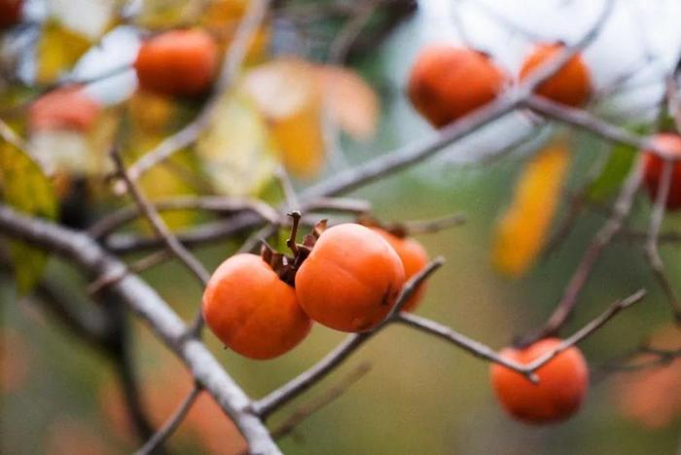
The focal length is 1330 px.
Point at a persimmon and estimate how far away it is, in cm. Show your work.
Location: (349, 279)
Edge pixels: (317, 322), (381, 237)
Span in the image = √((381 − 317)² + (322 − 237)²) = 106 px
Physical span ≈ 5.8 cm
Depth = focal length × physical span ÷ span in the image = 1330 × 5.8 ÷ 106 = 72.8 cm
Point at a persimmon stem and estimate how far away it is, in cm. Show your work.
Location: (294, 231)
Edge pixels: (294, 256), (295, 210)
Span in the image = √((295 − 294)² + (256 − 210)²) = 46 px
Physical span ≈ 2.5 cm
Depth = focal length × physical span ÷ span in the image = 1330 × 2.5 ÷ 46 = 72.3 cm
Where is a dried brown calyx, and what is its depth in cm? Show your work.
Location: (296, 248)
Edge pixels: (276, 274), (322, 219)
Span in the image = √((322 − 276)² + (274 − 219)²) = 72 px
Physical span ≈ 4.1 cm
Depth = focal length × physical span ÷ span in the image = 1330 × 4.1 ÷ 72 = 75.7 cm
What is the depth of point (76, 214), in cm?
137.8
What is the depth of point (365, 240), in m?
0.728
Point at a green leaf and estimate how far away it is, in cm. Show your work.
Location: (612, 172)
Edge pixels: (592, 200), (630, 146)
Span in the image = √((630 − 592)² + (200 − 146)²) = 66 px
Physical span ≈ 6.0 cm
Depth = focal length × physical span ÷ span in the image = 1330 × 6.0 ÷ 66 = 120.9 cm
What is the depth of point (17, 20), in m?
1.298
